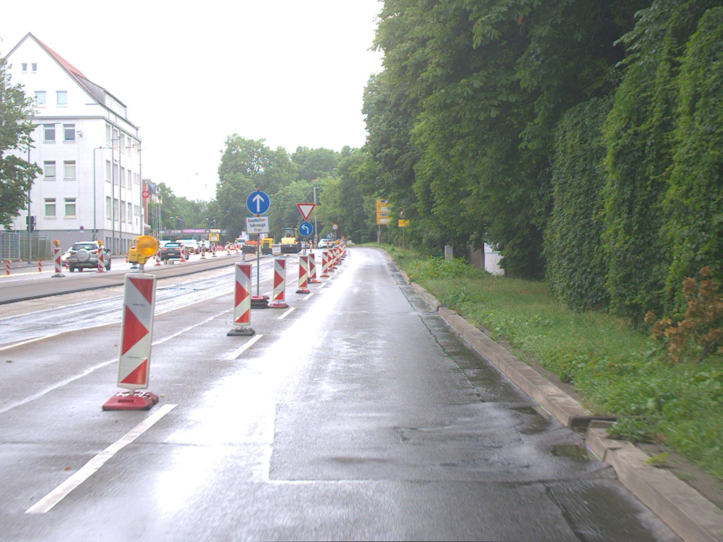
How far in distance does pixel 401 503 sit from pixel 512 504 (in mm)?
665

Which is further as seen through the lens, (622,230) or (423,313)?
(423,313)

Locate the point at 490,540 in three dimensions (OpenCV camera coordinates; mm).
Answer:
(674, 1399, 8090)

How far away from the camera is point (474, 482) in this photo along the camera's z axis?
10144 mm

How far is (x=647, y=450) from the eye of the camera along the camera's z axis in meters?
10.5

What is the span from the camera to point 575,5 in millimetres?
29485

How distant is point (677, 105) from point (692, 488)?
13.4 m

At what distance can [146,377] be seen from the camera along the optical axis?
14.8m

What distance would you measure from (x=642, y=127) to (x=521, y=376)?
6.05 meters

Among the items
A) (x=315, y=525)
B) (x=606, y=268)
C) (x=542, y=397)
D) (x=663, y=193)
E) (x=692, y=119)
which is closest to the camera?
(x=315, y=525)

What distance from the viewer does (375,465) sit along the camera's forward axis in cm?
1068

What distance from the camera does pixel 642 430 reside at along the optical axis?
434 inches

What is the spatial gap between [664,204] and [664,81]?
1782 millimetres

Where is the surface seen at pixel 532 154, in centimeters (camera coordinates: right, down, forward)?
(381, -258, 3444)

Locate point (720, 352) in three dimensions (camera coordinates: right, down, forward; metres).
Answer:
(3.82, 0.86, 16.43)

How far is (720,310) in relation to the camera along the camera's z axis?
16250 millimetres

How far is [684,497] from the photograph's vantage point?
8.66 meters

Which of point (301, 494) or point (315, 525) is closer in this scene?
point (315, 525)

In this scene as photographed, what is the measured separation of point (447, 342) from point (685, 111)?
545 centimetres

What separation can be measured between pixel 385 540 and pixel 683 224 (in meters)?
15.0

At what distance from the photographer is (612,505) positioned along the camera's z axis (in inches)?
359

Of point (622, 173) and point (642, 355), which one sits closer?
point (642, 355)

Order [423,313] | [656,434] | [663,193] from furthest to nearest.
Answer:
[423,313]
[663,193]
[656,434]
